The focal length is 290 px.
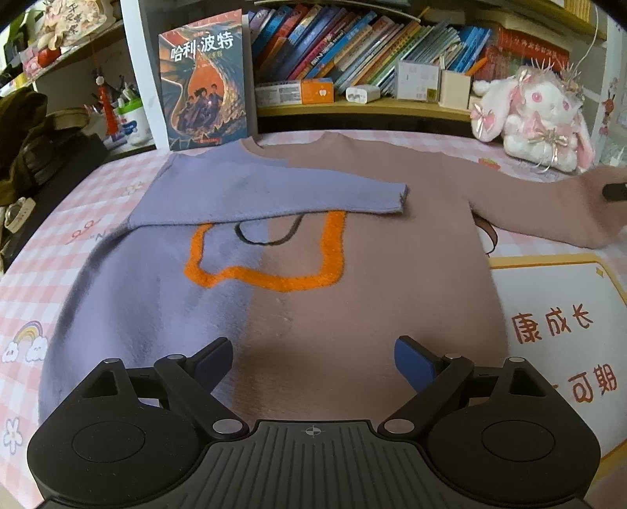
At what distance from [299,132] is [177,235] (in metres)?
0.29

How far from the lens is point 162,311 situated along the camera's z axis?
0.20m

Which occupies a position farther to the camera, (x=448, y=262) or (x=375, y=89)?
(x=375, y=89)

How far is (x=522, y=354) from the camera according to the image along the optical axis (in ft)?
0.53

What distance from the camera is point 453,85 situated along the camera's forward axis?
0.41 m

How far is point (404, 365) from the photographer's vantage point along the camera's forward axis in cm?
12.3

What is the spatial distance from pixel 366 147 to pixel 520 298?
27.2 centimetres

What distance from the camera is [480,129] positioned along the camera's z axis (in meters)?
0.39

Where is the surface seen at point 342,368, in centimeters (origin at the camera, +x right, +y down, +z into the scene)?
(1.6, 5.7, 16.5)

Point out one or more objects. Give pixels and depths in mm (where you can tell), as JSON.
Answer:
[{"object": "plush rabbit", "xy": [537, 118], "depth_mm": 319}, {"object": "pink checked tablecloth", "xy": [35, 282]}, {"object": "sweater", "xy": [298, 251], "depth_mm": 230}, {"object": "bookshelf", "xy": [353, 106], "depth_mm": 441}, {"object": "purple sleeve", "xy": [267, 192], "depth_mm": 292}]

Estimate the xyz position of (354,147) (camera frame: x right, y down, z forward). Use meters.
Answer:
(0.053, -0.165, 0.366)

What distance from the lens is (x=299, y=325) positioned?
18.7 cm

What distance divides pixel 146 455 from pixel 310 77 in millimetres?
576

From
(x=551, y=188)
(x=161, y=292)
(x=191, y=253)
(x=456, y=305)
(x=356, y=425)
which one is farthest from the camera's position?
(x=551, y=188)

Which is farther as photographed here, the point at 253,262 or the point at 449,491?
the point at 253,262

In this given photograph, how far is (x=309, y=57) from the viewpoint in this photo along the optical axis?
1.410 ft

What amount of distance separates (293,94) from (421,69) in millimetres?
240

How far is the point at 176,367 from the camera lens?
0.09 meters
